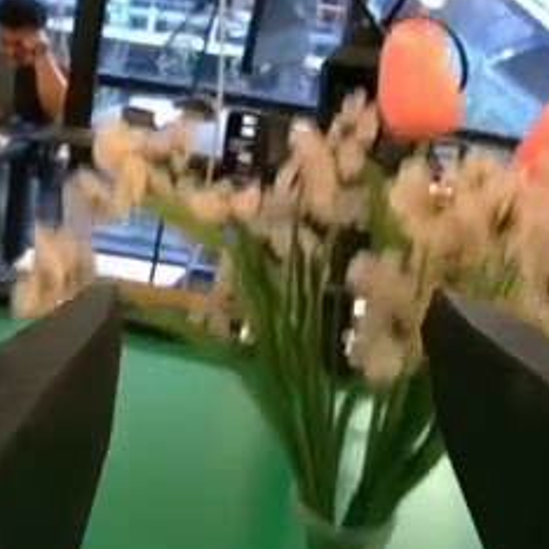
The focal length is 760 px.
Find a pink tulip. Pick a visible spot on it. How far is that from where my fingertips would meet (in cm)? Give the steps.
Where the fingertips would meet: pixel (281, 318), depth ≈ 11.0 cm
Pink tulip: pixel (421, 106), depth ≈ 31.8 cm
Forward = object depth − fingertip depth = 31.8 − 11.0 = 20.8 cm
Right of the fingertips ≈ 7.8 cm
Down from the fingertips ≈ -5.2 cm
Distance = √(forward² + right² + down²) = √(20.8² + 7.8² + (-5.2)²) = 22.8 cm
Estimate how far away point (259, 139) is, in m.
0.61
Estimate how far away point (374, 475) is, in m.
0.31
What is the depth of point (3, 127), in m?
2.49
